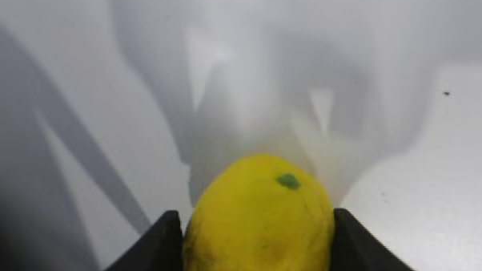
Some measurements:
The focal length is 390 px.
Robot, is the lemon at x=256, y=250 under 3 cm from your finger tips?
Yes.
